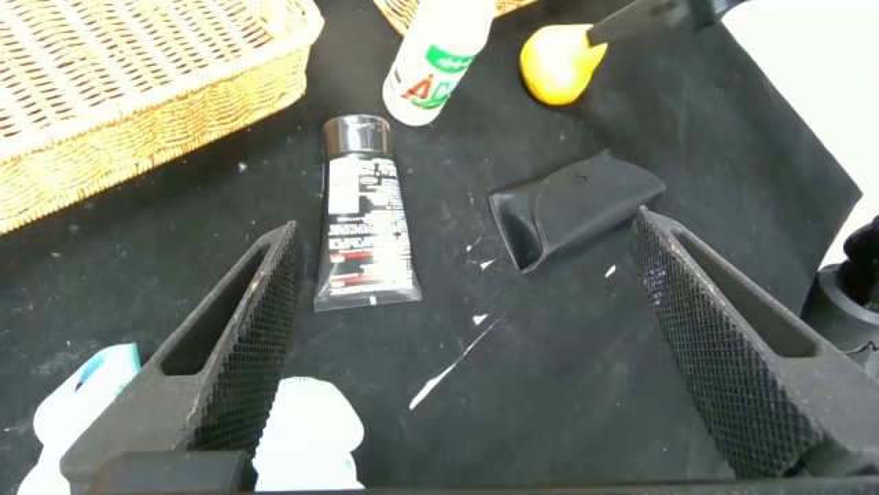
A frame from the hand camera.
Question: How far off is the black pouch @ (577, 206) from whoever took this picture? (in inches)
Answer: roughly 14.7 in

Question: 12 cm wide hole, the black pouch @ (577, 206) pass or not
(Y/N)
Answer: Y

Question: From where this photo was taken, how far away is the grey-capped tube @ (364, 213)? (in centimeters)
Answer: roughly 29.7 cm

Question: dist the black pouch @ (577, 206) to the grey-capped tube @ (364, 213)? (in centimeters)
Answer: roughly 18.5 cm

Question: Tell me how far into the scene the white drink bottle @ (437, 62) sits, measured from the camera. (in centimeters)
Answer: roughly 30.8 cm

